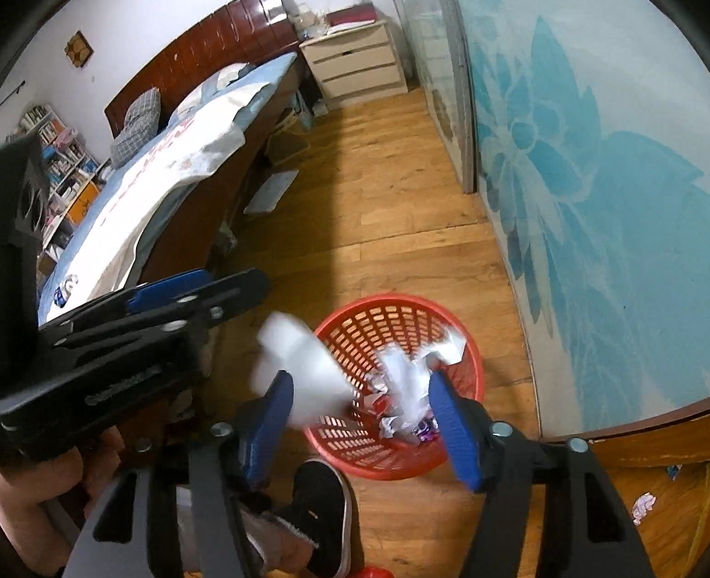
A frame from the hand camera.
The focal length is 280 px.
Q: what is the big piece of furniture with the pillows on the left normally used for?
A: sleeping or resting
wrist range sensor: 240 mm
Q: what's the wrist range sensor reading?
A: the wrist range sensor reads 240 mm.
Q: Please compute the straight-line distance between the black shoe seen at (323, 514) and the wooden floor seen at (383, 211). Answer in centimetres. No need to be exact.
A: Approximately 86 cm
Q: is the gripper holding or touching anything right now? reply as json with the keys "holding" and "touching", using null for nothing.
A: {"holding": null, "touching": null}
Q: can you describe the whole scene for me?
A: it's a bedroom with a wooden floor, a bed on the left and a pale panel with a blue flower design on the right. a red basket with some crumpled bits of trash in it sits on the floor near a black shoe. a light-coloured set of drawers and some bookshelves are in the background.
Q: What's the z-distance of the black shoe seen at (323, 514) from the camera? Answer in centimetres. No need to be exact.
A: Approximately 41 cm
